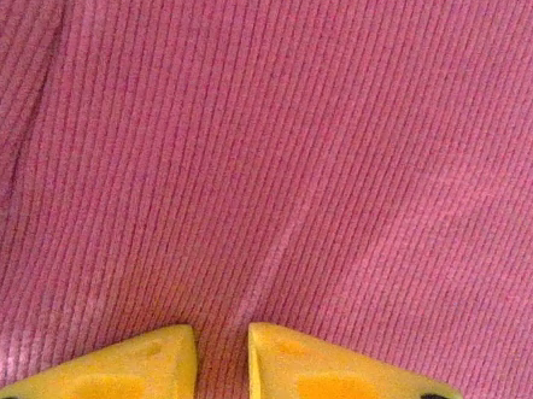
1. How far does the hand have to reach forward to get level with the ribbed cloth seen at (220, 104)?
0.3 in.
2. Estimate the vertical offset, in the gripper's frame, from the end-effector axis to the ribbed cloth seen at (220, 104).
1.9 in up.
